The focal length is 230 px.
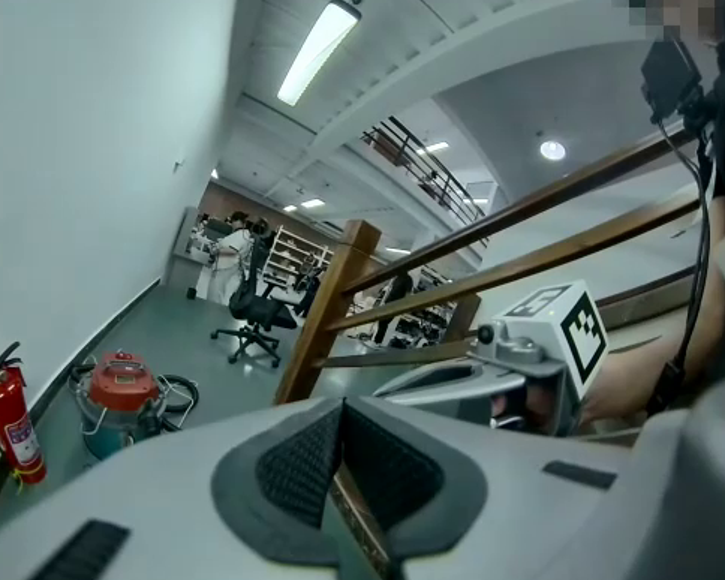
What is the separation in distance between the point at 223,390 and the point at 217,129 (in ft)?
8.54

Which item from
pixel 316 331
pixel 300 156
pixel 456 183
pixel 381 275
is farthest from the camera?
pixel 456 183

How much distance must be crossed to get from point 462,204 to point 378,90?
358.0 cm

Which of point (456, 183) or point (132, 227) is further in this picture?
point (456, 183)

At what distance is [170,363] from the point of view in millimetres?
1126

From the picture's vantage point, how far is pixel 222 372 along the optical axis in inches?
53.34

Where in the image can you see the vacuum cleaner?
[125, 391]

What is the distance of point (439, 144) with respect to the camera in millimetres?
3716

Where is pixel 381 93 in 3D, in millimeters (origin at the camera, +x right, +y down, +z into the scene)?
(175, -1478, 1403)

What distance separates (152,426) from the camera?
0.43m

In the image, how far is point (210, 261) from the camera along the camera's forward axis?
2569mm

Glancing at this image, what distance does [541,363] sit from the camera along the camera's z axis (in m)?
0.13

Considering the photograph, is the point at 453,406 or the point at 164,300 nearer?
the point at 453,406

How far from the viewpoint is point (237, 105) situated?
2022mm

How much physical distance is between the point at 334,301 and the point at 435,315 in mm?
3882

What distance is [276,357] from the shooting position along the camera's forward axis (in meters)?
1.80

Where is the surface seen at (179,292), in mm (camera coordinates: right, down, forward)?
(-2143, 36, 2172)

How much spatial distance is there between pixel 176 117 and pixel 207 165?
160.9cm
